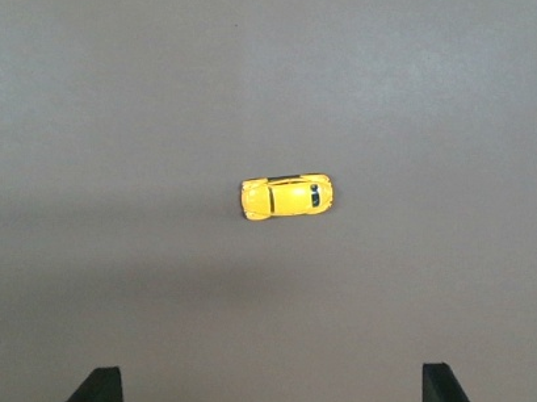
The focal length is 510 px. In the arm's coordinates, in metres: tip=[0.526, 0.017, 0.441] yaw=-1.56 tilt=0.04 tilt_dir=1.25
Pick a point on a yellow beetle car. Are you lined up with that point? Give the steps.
Yellow beetle car: at (297, 195)
Where the gripper would land: (309, 202)
Gap right in the image ≈ -0.013 m
Gap up in the image ≈ 0.008 m
Image right, in the arm's axes = (cos(yaw), sin(yaw)) = (cos(-1.56), sin(-1.56)) = (0.011, -1.000)
Image up, in the arm's axes = (-sin(yaw), cos(yaw)) = (1.000, 0.011)
Move = gap right * image right + gap up * image up = -0.013 * (0.011, -1.000) + 0.008 * (1.000, 0.011) = (0.008, 0.013) m
New position = tip + move = (0.526, 0.017) + (0.008, 0.013) = (0.534, 0.030) m
Length of the move = sqrt(0.008^2 + 0.013^2) = 0.015 m
Lined up (within 0.02 m)? 0.015 < 0.02, so yes
